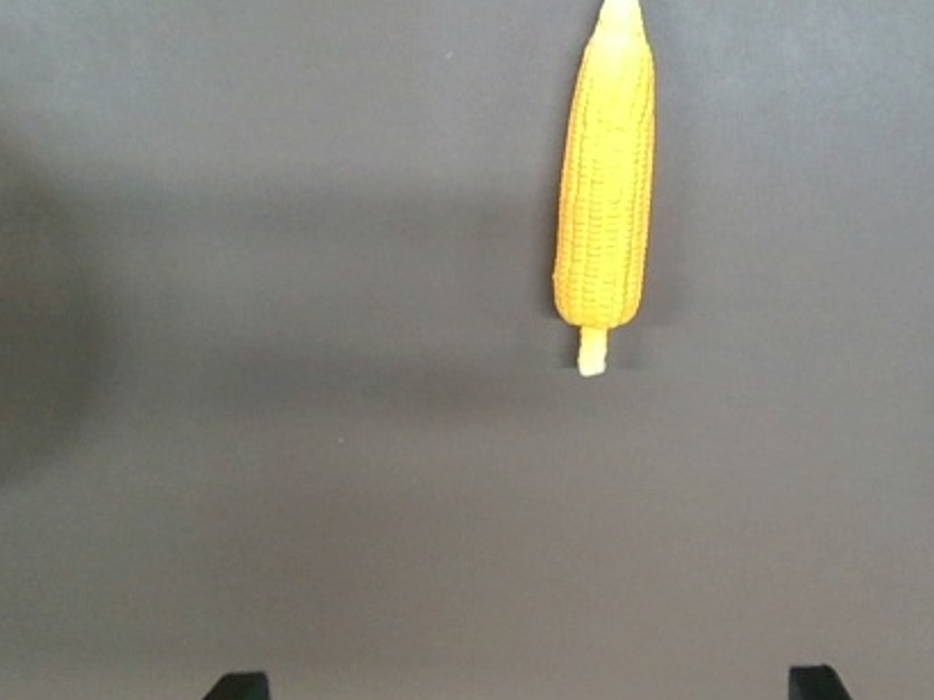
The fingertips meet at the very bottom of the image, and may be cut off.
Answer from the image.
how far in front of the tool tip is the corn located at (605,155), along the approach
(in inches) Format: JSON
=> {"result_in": 12.1}
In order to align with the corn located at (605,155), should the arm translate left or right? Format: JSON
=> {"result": "right"}
